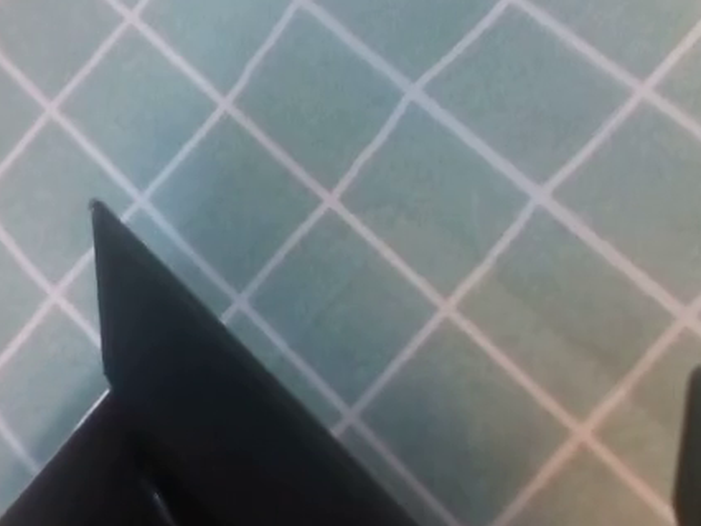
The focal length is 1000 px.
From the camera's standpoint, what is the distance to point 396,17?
34.4cm

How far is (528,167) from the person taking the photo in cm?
31.5

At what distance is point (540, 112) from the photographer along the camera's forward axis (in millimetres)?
319

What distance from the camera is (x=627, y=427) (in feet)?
0.938

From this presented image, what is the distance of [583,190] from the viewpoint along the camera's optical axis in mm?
308

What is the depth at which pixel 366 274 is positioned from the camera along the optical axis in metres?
0.323

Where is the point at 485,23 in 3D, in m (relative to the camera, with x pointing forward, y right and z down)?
(0.333, 0.045, -0.080)

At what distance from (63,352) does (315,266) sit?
94 millimetres

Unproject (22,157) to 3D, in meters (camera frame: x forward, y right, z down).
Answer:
(0.375, -0.121, -0.039)

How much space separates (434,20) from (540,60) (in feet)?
0.131

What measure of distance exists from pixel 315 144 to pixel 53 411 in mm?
127

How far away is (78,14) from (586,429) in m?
0.243

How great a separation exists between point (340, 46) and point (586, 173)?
98mm

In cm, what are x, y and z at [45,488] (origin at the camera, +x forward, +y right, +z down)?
(27.5, -8.2, 6.1)

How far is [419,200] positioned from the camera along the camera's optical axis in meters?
0.324

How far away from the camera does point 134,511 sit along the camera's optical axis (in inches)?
10.84

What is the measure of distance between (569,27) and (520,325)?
0.328ft

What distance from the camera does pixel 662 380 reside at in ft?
0.939
